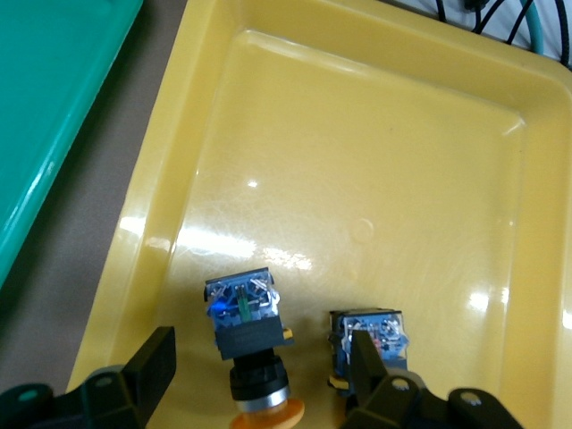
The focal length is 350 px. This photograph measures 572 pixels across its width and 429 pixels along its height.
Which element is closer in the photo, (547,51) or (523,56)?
(523,56)

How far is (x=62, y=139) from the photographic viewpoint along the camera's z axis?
0.561ft

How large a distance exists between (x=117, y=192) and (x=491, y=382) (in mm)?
256

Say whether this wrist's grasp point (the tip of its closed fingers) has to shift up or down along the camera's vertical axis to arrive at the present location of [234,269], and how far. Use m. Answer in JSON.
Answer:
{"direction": "up", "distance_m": 0.029}

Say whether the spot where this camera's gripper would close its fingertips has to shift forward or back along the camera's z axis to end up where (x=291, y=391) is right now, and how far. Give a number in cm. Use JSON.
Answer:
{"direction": "forward", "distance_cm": 3.1}

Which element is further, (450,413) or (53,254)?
(53,254)

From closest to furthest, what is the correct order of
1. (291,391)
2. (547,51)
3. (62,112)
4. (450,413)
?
(450,413) → (62,112) → (291,391) → (547,51)

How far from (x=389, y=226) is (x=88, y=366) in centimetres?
17.9

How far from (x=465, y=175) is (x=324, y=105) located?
0.108 metres

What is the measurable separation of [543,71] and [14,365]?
34.8 cm

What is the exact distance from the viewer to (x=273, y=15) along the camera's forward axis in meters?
0.214

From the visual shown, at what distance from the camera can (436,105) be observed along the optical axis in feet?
0.785

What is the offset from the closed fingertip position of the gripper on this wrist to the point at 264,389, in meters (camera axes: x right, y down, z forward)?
(-0.001, 0.024, 0.002)

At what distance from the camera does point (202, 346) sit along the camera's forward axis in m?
0.190

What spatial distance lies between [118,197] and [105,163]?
2.2cm

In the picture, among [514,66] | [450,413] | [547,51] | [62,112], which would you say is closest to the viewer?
[450,413]

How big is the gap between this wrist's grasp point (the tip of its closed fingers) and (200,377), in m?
0.053

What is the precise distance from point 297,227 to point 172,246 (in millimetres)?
73

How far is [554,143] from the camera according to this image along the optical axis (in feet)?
0.748

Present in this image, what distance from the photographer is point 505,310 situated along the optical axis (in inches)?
8.88

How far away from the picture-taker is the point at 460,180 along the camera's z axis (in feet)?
0.769

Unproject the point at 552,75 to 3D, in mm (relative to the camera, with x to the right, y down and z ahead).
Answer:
(169, -90, 218)

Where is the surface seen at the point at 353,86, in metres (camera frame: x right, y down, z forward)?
(0.044, -0.087, 0.230)

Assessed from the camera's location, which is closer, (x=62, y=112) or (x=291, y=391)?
(x=62, y=112)

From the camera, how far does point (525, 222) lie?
9.13 inches

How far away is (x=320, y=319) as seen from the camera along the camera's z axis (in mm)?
204

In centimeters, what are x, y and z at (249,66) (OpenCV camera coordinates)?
(-2.5, -9.5, 21.9)
